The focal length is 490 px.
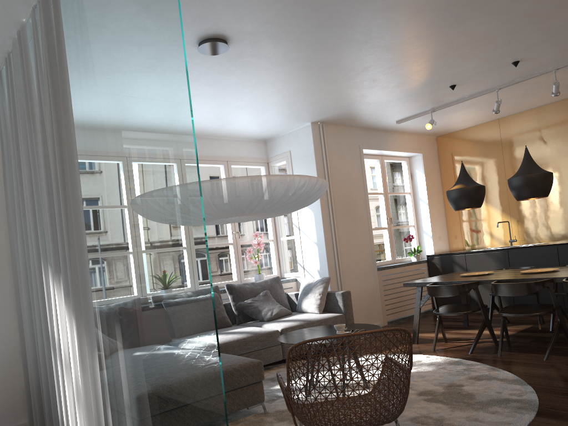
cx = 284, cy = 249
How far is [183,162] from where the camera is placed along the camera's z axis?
1.90 metres

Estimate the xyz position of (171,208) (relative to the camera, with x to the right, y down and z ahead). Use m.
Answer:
(-0.46, -0.17, 2.00)

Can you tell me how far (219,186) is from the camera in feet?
9.81

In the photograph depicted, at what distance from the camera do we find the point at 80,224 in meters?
2.61

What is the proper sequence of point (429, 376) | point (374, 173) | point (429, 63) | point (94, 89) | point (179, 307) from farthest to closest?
point (374, 173) > point (429, 63) > point (429, 376) > point (94, 89) > point (179, 307)

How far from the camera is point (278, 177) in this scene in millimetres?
3075

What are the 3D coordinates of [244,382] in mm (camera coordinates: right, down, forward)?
(-274, 928, 3432)

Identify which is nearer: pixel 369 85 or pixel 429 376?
pixel 429 376

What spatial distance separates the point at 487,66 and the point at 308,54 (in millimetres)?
2042

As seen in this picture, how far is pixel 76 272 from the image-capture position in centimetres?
259

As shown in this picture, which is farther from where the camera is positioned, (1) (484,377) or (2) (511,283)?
(2) (511,283)

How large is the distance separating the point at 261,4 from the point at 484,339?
400cm

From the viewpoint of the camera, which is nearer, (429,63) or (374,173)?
(429,63)

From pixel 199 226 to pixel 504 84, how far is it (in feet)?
16.5

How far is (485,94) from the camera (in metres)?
5.81

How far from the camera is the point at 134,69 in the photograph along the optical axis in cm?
216

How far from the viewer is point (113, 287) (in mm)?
2557

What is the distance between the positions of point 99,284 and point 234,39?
6.93 feet

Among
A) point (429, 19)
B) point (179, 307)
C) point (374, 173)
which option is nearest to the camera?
point (179, 307)

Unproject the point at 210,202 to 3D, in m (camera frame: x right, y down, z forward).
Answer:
(-0.46, -0.30, 3.09)

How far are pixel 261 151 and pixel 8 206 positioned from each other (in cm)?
378

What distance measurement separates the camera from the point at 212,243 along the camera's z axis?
54601mm

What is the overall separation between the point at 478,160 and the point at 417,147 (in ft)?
3.11
